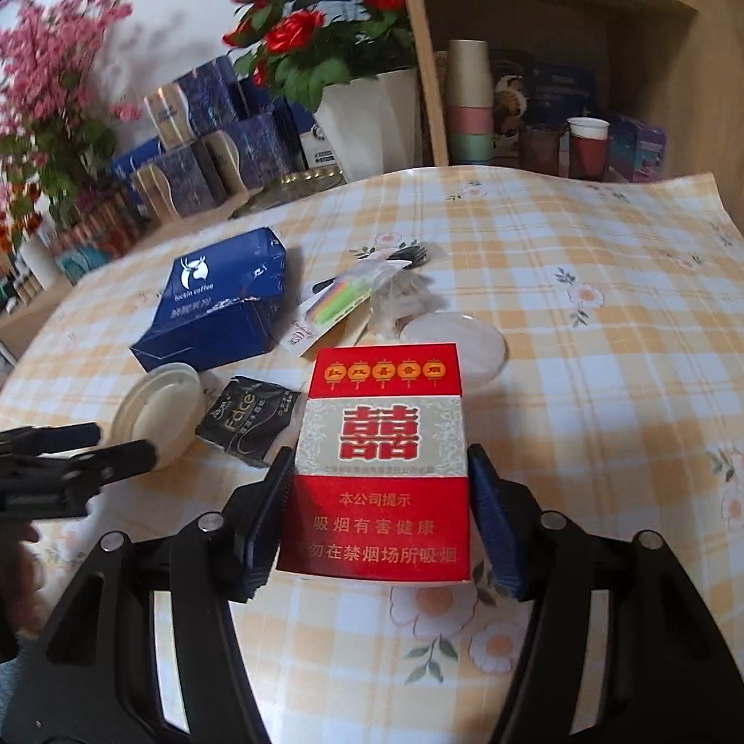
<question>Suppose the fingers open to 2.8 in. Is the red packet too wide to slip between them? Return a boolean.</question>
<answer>false</answer>
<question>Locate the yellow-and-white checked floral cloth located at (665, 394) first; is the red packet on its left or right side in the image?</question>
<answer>left</answer>
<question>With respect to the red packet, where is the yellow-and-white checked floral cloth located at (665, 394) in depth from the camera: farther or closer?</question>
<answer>farther</answer>
